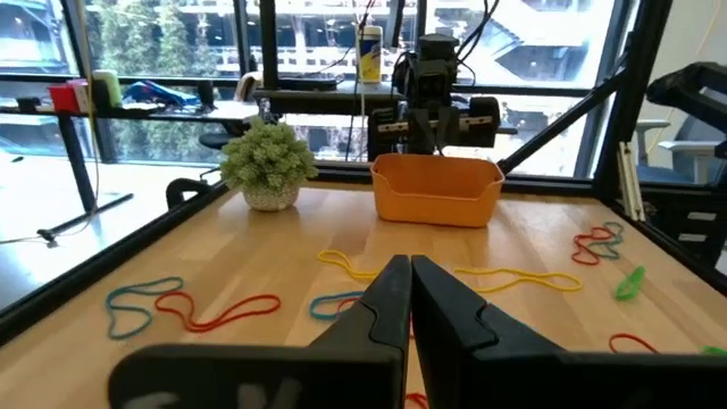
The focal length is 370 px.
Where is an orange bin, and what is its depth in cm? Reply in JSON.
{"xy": [443, 177], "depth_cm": 66.9}
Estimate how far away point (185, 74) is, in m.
2.89
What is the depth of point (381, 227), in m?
0.56
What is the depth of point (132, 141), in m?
3.61
